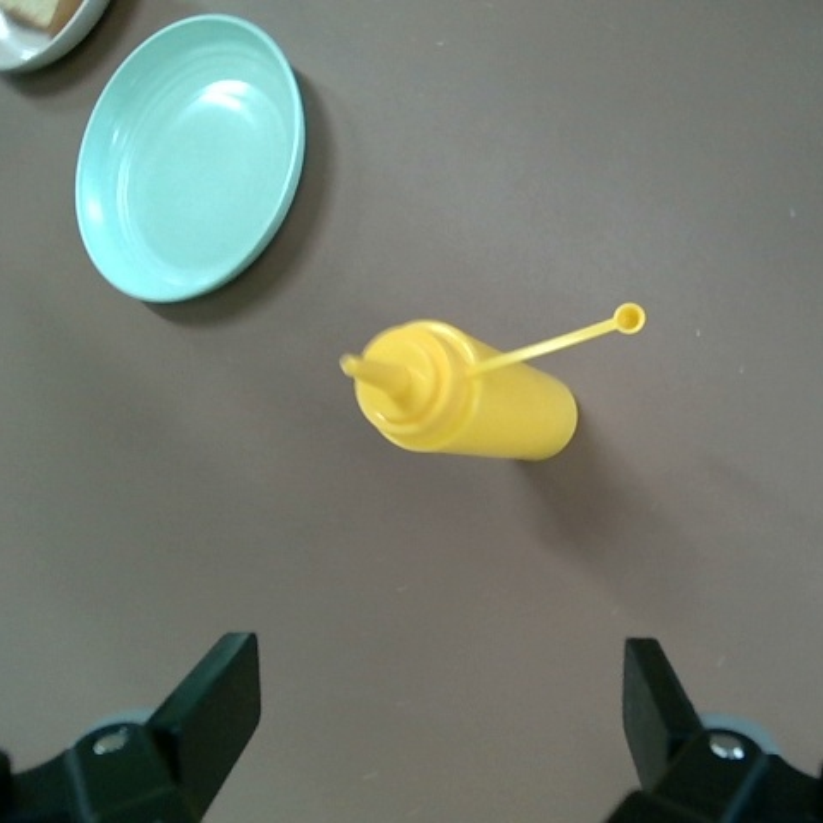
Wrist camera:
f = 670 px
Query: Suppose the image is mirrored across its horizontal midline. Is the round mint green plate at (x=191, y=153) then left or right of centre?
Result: left
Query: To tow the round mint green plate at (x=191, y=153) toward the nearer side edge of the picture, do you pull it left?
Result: yes
